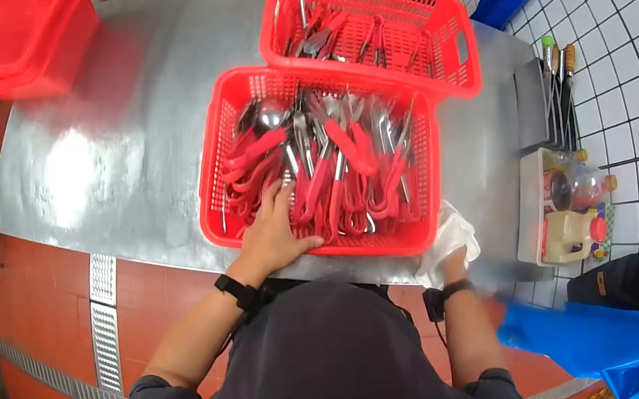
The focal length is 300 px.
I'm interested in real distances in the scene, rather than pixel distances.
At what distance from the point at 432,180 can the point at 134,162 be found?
2.150 ft

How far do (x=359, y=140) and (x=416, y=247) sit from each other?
0.220 metres

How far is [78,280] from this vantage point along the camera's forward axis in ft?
4.230

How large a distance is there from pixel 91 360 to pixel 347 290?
1869mm

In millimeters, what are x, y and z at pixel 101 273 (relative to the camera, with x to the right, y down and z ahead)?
(-1232, 407, 1340)

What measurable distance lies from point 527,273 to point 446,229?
16.48 inches

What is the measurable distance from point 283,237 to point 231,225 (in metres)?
0.162

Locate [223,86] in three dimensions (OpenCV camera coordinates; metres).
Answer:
(-0.178, -0.215, 0.522)

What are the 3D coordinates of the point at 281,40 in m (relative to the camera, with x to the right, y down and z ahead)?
(-0.081, -0.361, 0.613)

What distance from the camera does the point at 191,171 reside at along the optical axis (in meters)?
0.634

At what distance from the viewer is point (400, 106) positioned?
60.1 centimetres

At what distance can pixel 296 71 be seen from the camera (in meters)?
0.541

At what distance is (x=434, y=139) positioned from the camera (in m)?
0.558

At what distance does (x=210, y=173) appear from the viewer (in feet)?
1.672

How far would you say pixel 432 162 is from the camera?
0.552 meters

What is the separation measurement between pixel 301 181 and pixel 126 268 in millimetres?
1360

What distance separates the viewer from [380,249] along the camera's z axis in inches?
20.92

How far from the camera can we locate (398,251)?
20.87 inches
